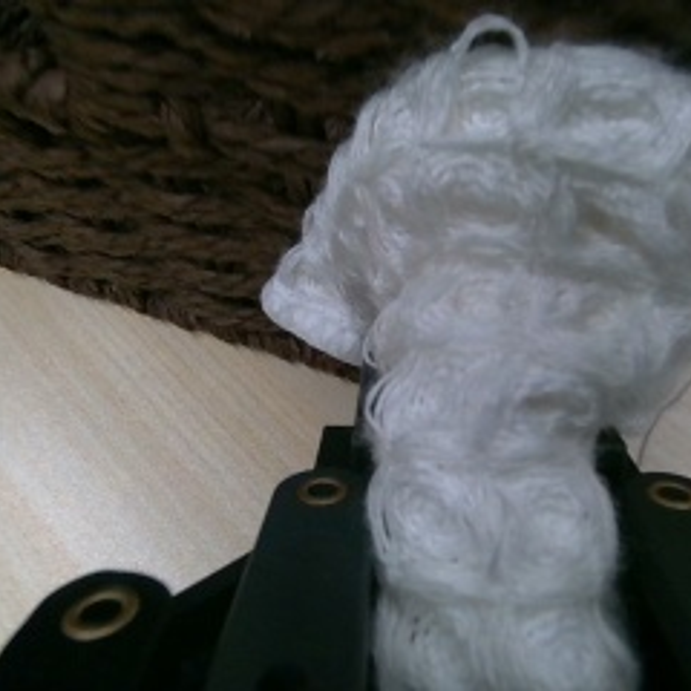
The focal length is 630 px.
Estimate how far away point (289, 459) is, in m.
0.138
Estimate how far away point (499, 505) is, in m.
0.065
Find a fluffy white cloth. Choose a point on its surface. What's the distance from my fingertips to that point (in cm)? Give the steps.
Where the fingertips would meet: at (448, 381), depth ≈ 11.2 cm
Fluffy white cloth: at (539, 274), depth ≈ 6.7 cm
Ahead = object depth − fingertip depth = 6.7 − 11.2 = -4.5 cm
Right of the fingertips ≈ 0.6 cm
Down from the fingertips ≈ -1.4 cm
Distance = √(ahead² + right² + down²) = √((-4.5)² + 0.6² + (-1.4)²) = 4.8 cm
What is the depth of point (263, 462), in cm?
13.8
